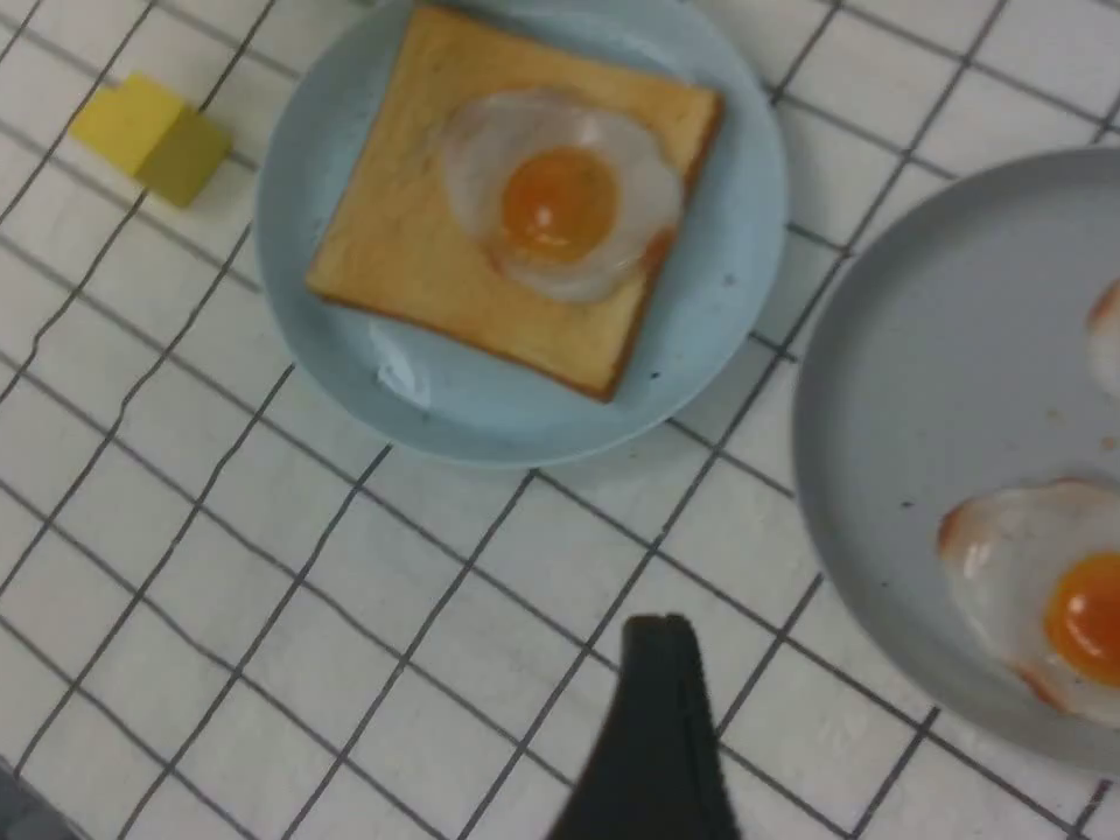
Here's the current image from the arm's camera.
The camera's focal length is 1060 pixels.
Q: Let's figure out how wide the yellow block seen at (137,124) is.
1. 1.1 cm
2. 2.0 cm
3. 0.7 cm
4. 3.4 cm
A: 4. 3.4 cm
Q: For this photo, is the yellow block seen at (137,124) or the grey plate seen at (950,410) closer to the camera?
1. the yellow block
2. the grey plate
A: 2. the grey plate
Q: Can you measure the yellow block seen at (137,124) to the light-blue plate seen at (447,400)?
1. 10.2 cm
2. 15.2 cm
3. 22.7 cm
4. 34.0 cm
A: 2. 15.2 cm
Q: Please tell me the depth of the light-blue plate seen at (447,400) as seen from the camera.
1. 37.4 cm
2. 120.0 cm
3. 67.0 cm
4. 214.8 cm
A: 1. 37.4 cm
